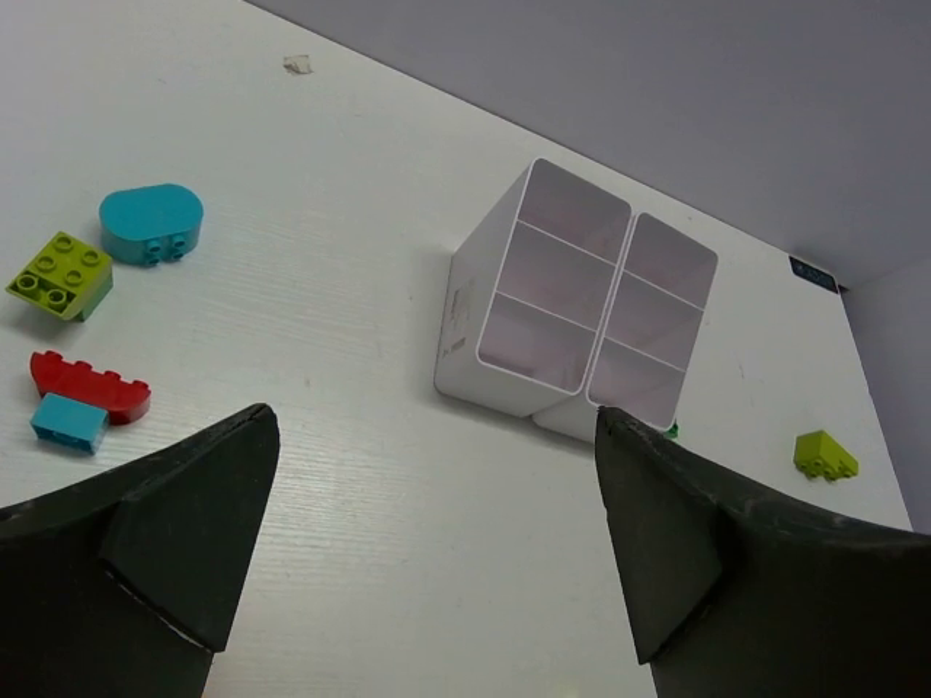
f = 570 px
In the image, to move the small blue brick located at 69,422 to the teal rounded brick located at 150,223, is the direction down or up?

up

What lateral direction in this image must the teal rounded brick located at 150,223 travel to become aligned with the gripper?

right

Horizontal direction for moving the containers located at 463,320 to the small blue brick located at 69,422? (left/right)

left

Seen from the wrist camera, is moving the containers located at 463,320 toward the lime brick located at 58,274 a move to the right or to the left?

left

hey, in this photo is the red arch on the left or right side of the containers located at 463,320?

left

Up or down: where is the red arch in the image relative to the lime brick located at 58,274?

down

Is 3.5cm of forward travel too little to carry the fingertips to the point where they line up with the small blue brick located at 69,422?

yes

